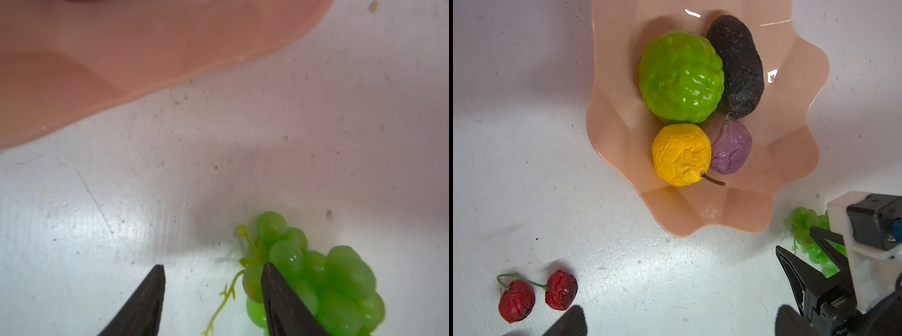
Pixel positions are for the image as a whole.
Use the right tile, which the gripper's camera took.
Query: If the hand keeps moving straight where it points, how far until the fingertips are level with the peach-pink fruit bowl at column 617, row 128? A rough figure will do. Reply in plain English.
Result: In the pointing direction, the distance still to close between the jaws and the peach-pink fruit bowl at column 617, row 128 is 14 centimeters.
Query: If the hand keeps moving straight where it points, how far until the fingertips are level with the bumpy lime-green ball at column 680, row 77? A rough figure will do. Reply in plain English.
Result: In the pointing direction, the distance still to close between the jaws and the bumpy lime-green ball at column 680, row 77 is 14 centimeters.
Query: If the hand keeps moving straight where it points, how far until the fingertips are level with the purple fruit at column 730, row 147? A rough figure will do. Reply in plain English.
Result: In the pointing direction, the distance still to close between the jaws and the purple fruit at column 730, row 147 is 16 centimeters.
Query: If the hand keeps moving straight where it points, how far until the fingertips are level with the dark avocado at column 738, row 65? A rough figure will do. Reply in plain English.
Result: In the pointing direction, the distance still to close between the jaws and the dark avocado at column 738, row 65 is 19 centimeters.
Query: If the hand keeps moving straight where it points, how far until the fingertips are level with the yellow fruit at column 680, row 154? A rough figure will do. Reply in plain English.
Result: In the pointing direction, the distance still to close between the jaws and the yellow fruit at column 680, row 154 is 13 centimeters.
